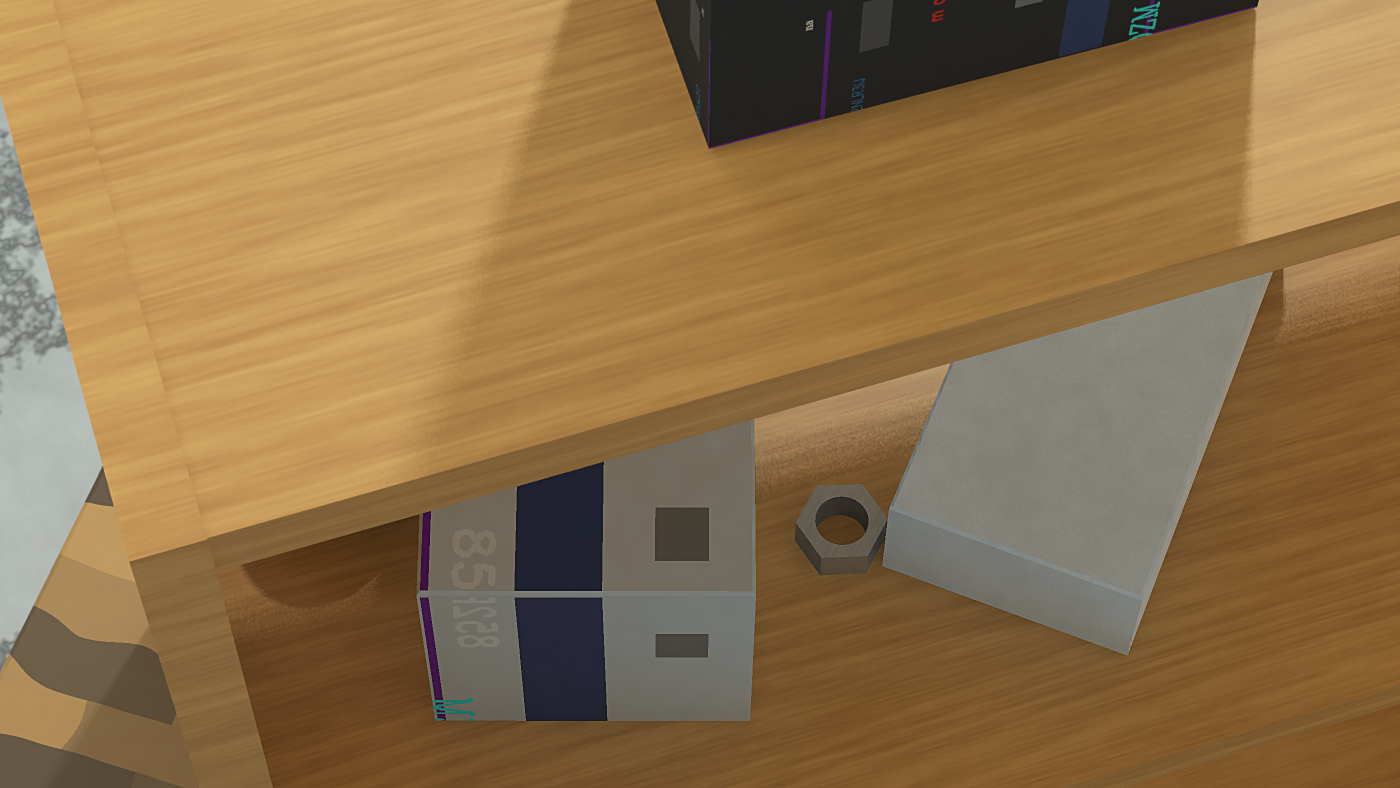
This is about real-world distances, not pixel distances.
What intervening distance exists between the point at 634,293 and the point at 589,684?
22.9 cm

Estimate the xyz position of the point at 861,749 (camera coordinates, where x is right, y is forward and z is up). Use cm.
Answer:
(3.8, 86.2, -8.4)

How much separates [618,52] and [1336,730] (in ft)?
1.801

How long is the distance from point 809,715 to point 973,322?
0.826 feet

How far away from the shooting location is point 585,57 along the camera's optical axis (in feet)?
2.148

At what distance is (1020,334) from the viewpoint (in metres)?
0.641

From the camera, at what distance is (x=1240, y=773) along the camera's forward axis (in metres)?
1.127

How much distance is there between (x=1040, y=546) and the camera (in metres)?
0.850

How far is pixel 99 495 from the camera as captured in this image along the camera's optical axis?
118.4 cm

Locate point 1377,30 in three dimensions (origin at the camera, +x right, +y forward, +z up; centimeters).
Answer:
(12.2, 65.9, 6.5)

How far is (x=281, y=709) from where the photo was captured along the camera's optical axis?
865mm

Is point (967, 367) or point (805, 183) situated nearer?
point (805, 183)

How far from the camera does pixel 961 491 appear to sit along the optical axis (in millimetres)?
856

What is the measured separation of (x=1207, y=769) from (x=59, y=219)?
1.894ft

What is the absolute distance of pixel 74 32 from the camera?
65.7cm

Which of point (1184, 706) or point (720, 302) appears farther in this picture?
point (1184, 706)

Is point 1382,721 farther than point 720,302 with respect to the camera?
Yes
